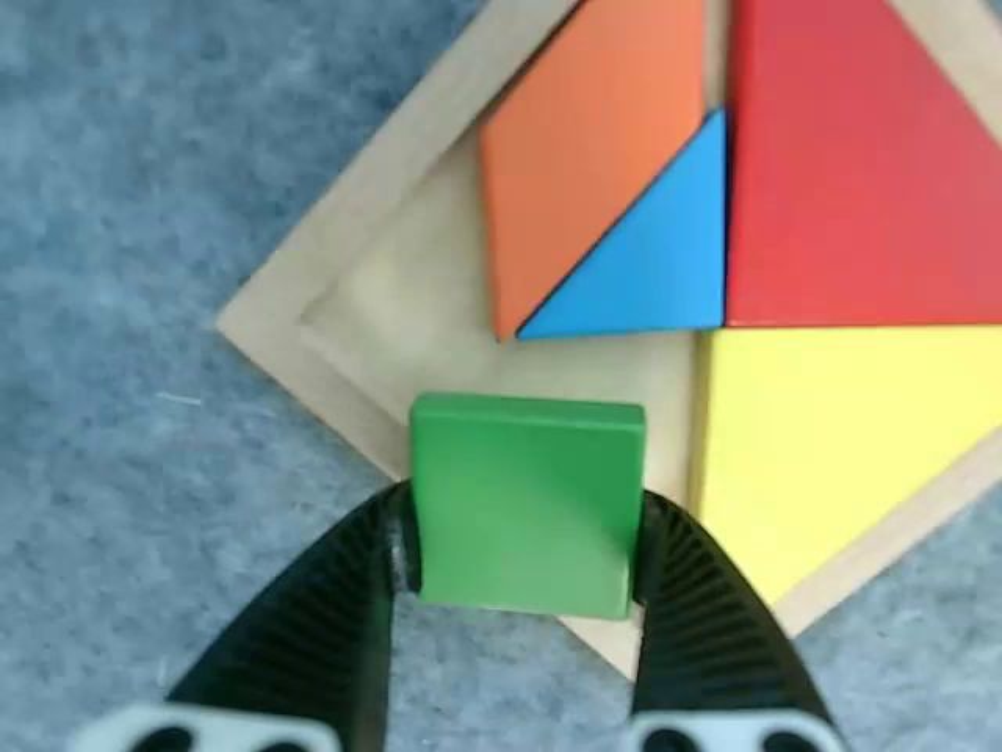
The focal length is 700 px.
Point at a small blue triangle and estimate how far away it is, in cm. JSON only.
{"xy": [658, 259], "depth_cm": 11.6}
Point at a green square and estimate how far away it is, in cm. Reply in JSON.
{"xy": [526, 502], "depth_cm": 10.9}
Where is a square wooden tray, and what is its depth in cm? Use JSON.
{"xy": [313, 337], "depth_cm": 12.5}
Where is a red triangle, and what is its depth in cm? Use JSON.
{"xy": [861, 155], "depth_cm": 11.1}
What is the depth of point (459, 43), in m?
0.108
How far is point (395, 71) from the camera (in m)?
0.117
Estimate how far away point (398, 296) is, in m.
0.126
